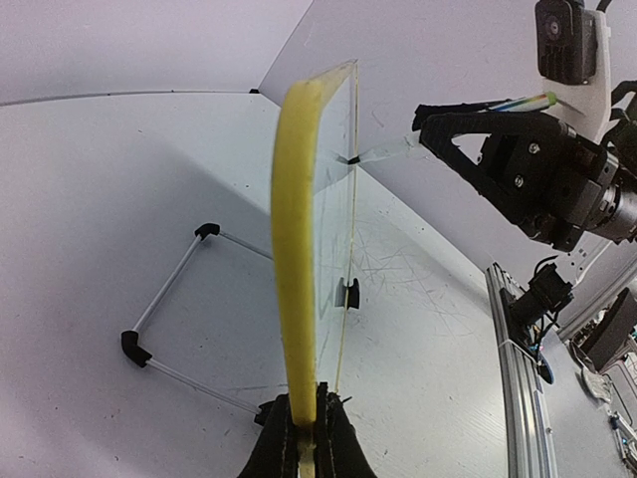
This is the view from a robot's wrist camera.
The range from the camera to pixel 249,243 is 0.347 metres.
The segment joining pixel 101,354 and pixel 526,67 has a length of 0.867 metres.
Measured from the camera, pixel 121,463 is 0.136 metres away.
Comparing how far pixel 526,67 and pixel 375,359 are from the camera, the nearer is pixel 375,359.
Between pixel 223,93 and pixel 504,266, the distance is 0.782 metres.
